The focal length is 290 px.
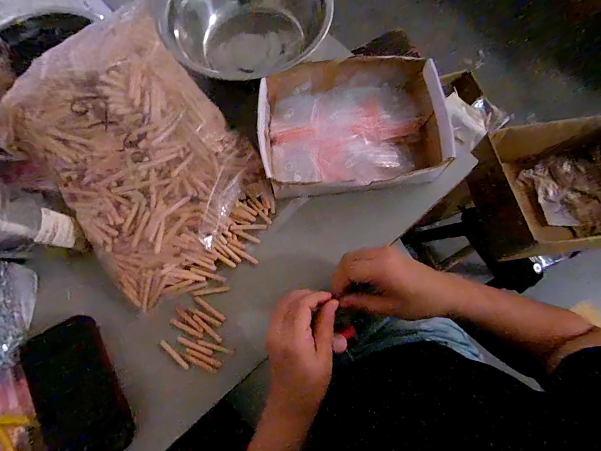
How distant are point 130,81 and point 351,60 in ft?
0.963

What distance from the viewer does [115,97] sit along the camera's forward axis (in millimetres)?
337

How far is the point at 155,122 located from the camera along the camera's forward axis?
358mm

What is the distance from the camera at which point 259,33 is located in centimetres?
50.4

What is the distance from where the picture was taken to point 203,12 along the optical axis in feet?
1.490

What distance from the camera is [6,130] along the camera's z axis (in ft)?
1.069

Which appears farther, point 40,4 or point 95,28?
point 40,4

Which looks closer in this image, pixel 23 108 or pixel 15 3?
pixel 23 108

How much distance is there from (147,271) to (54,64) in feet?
0.855

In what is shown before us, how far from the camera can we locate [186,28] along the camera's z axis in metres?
0.449

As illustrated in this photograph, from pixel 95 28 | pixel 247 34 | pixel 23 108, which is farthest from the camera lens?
pixel 247 34

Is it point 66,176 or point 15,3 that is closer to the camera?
point 66,176

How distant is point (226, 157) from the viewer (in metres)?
0.392

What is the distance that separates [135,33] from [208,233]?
265 mm

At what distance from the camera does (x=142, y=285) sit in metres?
0.374

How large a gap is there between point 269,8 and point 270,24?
0.070 feet

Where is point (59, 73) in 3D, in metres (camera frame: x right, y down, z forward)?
(-0.272, -0.171, 0.330)

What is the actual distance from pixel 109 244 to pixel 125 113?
0.515 feet

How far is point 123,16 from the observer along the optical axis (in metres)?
0.365

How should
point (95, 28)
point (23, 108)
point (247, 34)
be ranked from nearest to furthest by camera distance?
point (23, 108)
point (95, 28)
point (247, 34)

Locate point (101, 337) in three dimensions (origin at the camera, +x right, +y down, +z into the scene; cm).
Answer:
(-29.7, 16.7, 43.6)

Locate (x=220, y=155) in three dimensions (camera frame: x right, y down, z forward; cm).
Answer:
(-10.7, -9.3, 38.8)

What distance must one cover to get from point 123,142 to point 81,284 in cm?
23.1
